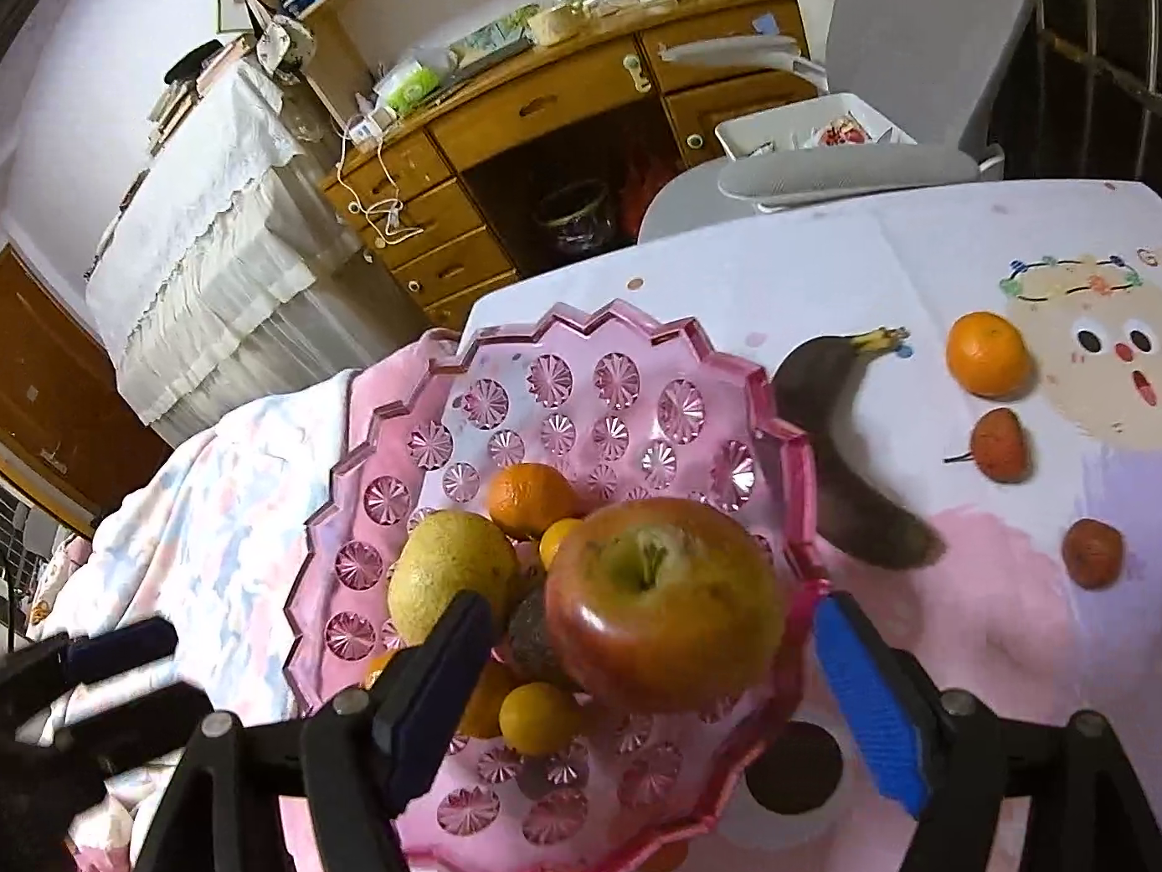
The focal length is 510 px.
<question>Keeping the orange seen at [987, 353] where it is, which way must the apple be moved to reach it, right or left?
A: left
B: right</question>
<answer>B</answer>
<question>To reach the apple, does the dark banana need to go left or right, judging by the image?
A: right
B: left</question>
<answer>B</answer>
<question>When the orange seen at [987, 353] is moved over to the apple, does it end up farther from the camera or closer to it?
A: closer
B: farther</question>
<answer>A</answer>
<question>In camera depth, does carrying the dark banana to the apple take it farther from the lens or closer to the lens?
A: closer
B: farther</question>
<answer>A</answer>
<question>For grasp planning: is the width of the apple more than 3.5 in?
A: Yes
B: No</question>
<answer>B</answer>
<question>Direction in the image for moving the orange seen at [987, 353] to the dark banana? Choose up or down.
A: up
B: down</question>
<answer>B</answer>
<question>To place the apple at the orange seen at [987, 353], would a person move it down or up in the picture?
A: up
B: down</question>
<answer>A</answer>
